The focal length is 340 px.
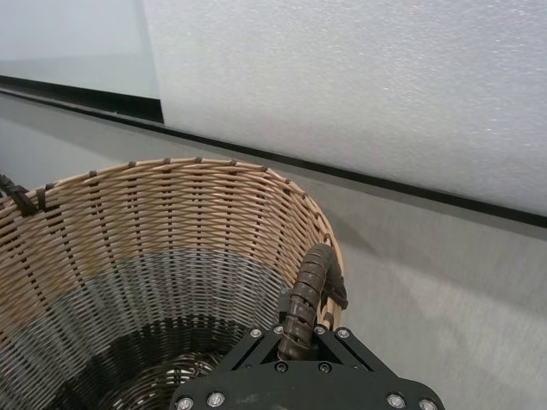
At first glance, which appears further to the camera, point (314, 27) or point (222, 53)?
point (222, 53)

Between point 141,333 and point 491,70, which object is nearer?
point 491,70

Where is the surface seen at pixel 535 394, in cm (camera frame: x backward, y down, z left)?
(-40.2, 22.6, -31.3)

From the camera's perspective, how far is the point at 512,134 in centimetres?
30.4

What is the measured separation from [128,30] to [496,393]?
79.5cm

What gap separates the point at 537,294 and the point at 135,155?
774mm

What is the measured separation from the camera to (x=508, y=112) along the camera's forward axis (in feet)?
0.983

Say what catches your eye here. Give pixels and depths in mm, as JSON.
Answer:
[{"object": "white wall panel", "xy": [386, 84], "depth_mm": 357}]

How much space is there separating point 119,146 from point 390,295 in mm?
696

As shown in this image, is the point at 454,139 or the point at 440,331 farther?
the point at 440,331

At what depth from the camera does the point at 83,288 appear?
37.3cm

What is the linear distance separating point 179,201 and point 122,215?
0.211ft

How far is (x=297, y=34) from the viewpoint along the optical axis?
0.397m

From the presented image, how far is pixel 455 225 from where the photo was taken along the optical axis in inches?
15.28

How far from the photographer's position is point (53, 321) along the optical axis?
0.350 metres

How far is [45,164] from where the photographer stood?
1217mm

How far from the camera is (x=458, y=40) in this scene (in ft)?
0.991

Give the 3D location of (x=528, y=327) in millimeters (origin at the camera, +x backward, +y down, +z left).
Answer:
(-379, 139, -288)
